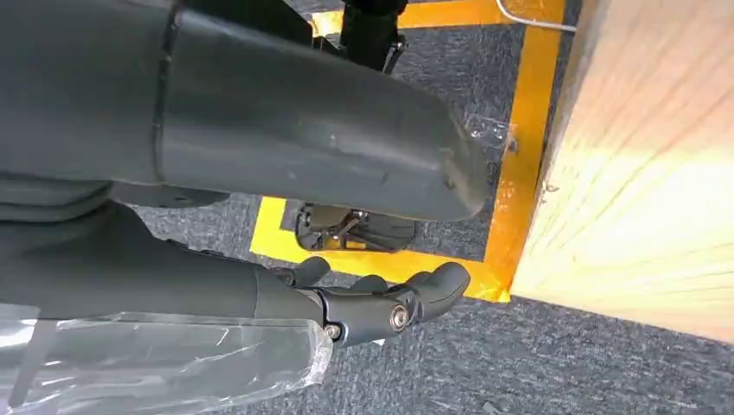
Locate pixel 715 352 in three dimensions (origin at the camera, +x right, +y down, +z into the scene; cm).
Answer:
(46.0, 18.8, 49.2)

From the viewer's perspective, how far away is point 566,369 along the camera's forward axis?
0.54 m

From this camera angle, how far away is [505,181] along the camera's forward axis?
63.0cm

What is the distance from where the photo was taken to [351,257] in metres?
0.69

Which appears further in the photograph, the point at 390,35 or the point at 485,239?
the point at 485,239

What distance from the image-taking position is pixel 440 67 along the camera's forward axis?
2.327ft

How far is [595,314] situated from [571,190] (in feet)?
1.88

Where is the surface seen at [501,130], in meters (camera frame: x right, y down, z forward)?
(0.232, -0.138, 0.648)

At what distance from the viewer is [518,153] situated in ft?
2.07

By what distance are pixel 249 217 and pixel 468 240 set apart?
17.59 inches

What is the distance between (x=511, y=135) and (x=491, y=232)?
0.563 feet

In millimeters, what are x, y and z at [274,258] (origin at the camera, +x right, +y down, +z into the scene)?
(-185, 97, 748)

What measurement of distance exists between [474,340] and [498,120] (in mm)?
373

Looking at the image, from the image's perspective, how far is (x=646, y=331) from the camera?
0.52 m

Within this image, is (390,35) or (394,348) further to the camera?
(394,348)

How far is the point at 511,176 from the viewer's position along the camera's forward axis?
2.061 ft

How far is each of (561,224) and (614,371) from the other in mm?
559

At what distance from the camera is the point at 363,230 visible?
630mm

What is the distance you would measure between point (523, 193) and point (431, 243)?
0.17m

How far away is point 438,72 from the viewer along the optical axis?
709 millimetres

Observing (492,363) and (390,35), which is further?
(492,363)
